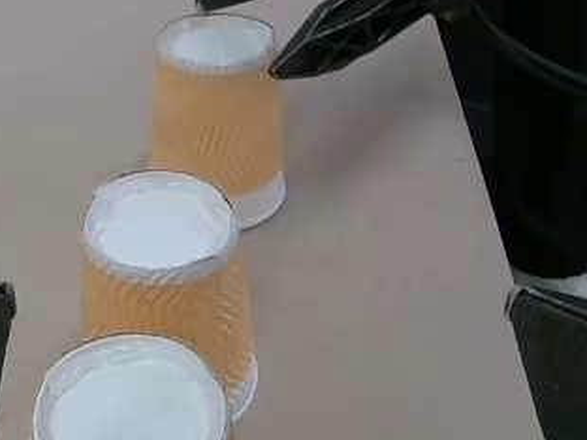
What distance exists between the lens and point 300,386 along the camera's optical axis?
29.0cm

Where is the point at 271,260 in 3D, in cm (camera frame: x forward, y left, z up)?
(34.1, 1.0, -1.9)

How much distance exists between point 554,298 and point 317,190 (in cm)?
28.5

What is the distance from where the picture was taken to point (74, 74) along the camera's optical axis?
1.463 feet

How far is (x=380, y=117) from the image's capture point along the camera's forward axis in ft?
1.43

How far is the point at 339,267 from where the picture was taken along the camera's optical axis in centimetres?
34.1

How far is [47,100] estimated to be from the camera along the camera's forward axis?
42.3 cm

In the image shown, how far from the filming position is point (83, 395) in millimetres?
174

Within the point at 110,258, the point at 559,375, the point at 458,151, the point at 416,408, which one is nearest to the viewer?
the point at 559,375

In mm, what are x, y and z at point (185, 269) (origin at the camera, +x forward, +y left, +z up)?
(216, 32, -15)

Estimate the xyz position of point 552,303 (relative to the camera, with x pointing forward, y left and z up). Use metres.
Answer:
(0.098, -0.032, -0.011)

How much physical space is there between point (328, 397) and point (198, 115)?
4.93 inches

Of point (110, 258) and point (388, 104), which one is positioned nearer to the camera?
point (110, 258)

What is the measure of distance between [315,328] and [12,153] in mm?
192

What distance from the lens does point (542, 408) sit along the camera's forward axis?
0.321 ft

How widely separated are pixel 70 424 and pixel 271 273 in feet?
0.57

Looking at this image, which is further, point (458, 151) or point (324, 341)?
point (458, 151)

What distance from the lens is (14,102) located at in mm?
419

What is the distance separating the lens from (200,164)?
32.1 cm

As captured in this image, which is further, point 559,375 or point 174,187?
point 174,187

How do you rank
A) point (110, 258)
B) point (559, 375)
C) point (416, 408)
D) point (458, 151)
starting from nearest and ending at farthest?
point (559, 375) → point (110, 258) → point (416, 408) → point (458, 151)

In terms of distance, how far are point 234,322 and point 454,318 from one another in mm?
121

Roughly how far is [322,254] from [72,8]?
0.29m
